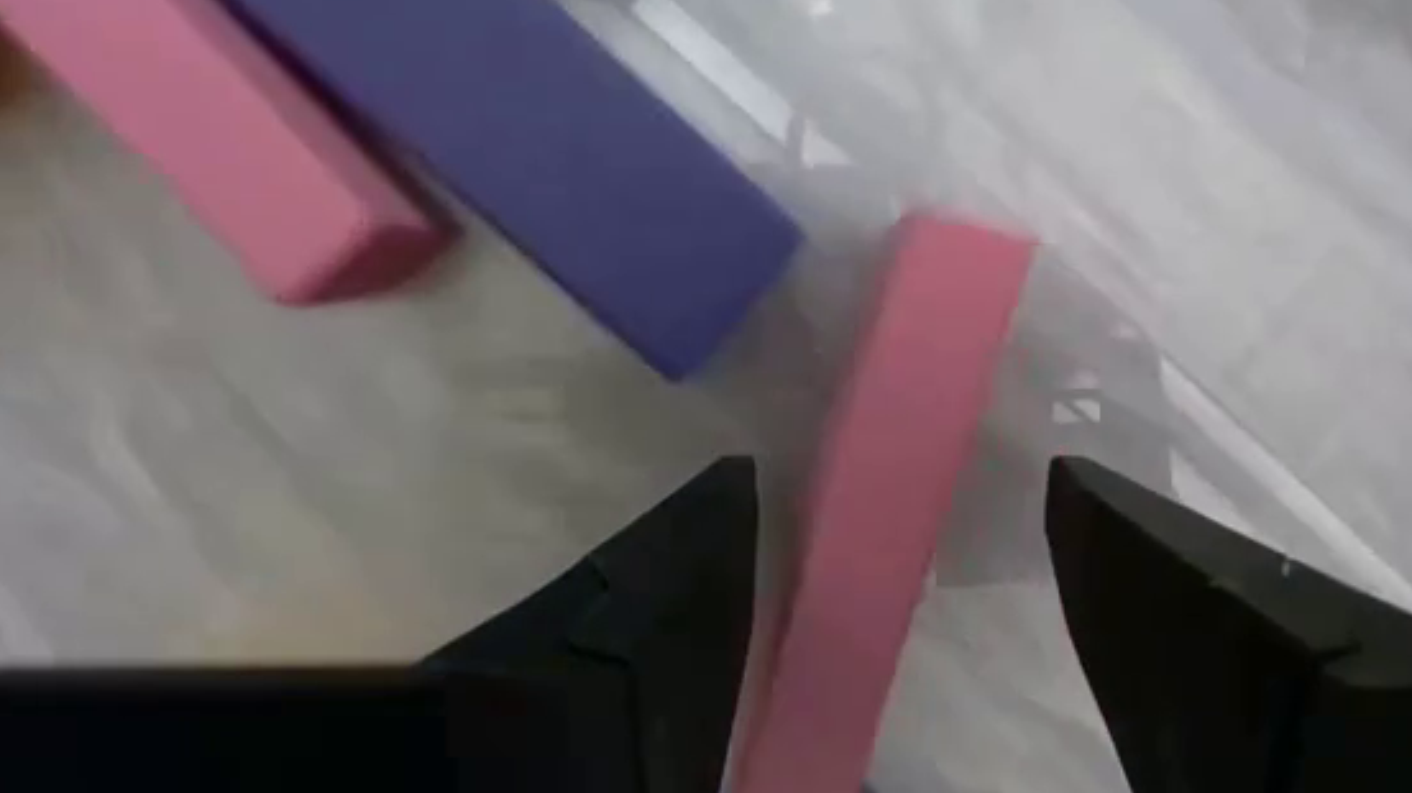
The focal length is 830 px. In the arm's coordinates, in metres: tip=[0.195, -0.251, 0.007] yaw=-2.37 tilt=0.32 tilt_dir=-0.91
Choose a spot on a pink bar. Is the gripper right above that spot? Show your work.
Pink bar: at (888, 451)
Going straight down, the gripper lands at: (895, 499)
Offset right in the image ≈ -0.002 m
Offset up in the image ≈ 0.008 m
Image right, in the arm's axes = (cos(yaw), sin(yaw)) = (cos(-2.37), sin(-2.37)) = (-0.717, -0.697)
Image up, in the arm's axes = (-sin(yaw), cos(yaw)) = (0.697, -0.717)
Move = offset right * image right + offset up * image up = -0.002 * (-0.717, -0.697) + 0.008 * (0.697, -0.717) = (0.007, -0.004) m
Target = tip + move = (0.195, -0.251) + (0.007, -0.004) = (0.202, -0.255) m
Distance to move = sqrt(0.007^2 + (-0.004)^2) = 0.008 m
Lined up (within 0.02 m)? 0.008 < 0.02, so yes
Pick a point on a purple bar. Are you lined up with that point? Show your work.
Purple bar: at (507, 116)
Going straight down, the gripper lands at: (895, 499)
Offset right in the image ≈ -0.048 m
Offset up in the image ≈ 0.048 m
Image right, in the arm's axes = (cos(yaw), sin(yaw)) = (cos(-2.37), sin(-2.37)) = (-0.717, -0.697)
Image up, in the arm's axes = (-sin(yaw), cos(yaw)) = (0.697, -0.717)
Move = offset right * image right + offset up * image up = -0.048 * (-0.717, -0.697) + 0.048 * (0.697, -0.717) = (0.068, -0.001) m
Target = tip + move = (0.195, -0.251) + (0.068, -0.001) = (0.263, -0.252) m
Distance to move = sqrt(0.068^2 + (-0.001)^2) = 0.068 m
Lined up (within 0.02 m)? 0.068 >= 0.02, so no
